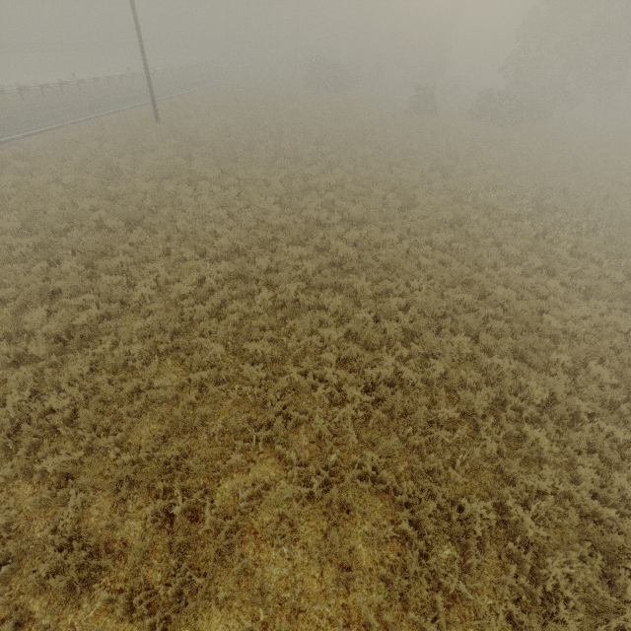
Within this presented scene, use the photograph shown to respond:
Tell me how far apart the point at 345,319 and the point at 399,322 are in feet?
5.48

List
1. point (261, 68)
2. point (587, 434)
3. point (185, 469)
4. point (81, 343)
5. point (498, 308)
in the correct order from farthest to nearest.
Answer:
1. point (261, 68)
2. point (498, 308)
3. point (81, 343)
4. point (587, 434)
5. point (185, 469)

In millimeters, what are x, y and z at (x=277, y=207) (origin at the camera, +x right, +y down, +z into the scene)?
(-1561, -4440, 12977)

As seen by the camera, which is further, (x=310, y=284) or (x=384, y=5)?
(x=384, y=5)

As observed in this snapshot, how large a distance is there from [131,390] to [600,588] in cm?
854

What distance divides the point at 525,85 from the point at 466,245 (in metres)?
31.3

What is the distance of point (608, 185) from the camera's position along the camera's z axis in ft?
62.7

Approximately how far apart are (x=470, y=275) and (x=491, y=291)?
2.77 feet

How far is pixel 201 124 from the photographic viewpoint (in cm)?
2248

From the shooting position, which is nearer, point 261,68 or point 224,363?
point 224,363

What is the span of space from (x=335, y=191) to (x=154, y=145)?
12.3m

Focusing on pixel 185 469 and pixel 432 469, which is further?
pixel 432 469

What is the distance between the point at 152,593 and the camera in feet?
14.7

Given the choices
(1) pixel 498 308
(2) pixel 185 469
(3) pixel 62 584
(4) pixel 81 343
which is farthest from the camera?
(1) pixel 498 308

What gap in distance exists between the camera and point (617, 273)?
10.9 metres

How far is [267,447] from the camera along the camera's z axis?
616 centimetres

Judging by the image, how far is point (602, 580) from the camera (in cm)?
488

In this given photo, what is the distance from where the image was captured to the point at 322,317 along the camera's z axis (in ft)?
28.7

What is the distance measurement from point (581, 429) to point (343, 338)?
550cm

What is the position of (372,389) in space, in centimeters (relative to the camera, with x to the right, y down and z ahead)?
(132, 173, 734)

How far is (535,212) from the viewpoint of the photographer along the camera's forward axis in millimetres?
15320

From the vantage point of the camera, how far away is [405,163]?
18656 mm

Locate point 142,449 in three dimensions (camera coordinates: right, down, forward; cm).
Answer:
(-315, 243, 575)
